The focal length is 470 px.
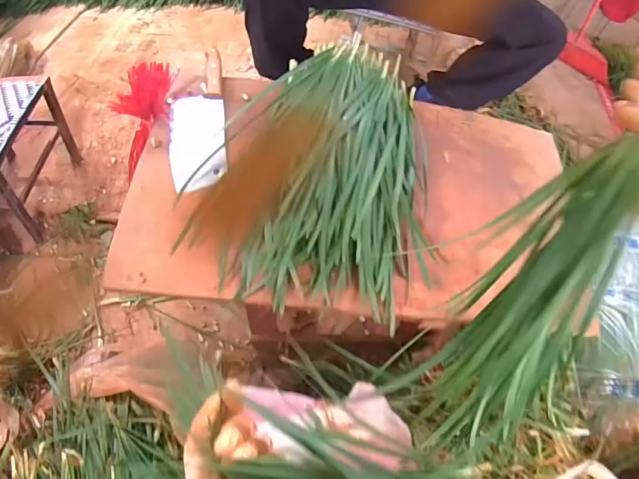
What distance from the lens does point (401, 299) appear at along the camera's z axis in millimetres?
560

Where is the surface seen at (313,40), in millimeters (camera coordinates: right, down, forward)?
(-35, -701, 1527)

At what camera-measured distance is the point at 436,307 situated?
56.2cm

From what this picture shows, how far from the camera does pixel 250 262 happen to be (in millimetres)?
561

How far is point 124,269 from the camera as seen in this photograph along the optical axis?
54.8cm

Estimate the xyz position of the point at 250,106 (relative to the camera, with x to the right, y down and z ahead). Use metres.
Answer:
(-0.105, -0.200, 0.672)

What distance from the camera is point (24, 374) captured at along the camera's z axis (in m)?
0.809

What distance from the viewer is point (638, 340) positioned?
0.771 m

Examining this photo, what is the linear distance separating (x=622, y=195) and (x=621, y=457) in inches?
27.54

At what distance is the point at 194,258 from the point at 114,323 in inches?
18.34

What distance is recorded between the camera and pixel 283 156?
62.0 cm

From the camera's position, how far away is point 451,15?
0.945m

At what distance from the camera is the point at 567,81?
1.506 metres

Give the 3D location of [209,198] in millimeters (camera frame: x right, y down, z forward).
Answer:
(-146, -57, 605)

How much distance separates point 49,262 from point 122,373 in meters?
0.408

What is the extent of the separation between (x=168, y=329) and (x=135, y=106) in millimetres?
468

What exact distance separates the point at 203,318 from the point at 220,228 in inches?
16.61

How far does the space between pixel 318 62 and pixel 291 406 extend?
1.724 feet
